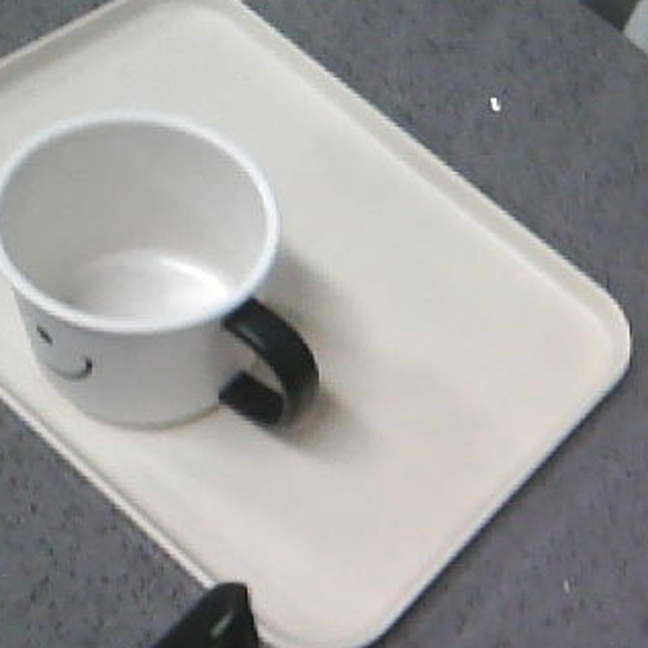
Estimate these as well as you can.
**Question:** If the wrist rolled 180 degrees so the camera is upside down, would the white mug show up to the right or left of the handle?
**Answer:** right

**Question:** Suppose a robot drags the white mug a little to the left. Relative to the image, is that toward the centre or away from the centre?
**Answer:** away from the centre

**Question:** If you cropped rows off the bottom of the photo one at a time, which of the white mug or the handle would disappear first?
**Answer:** the handle

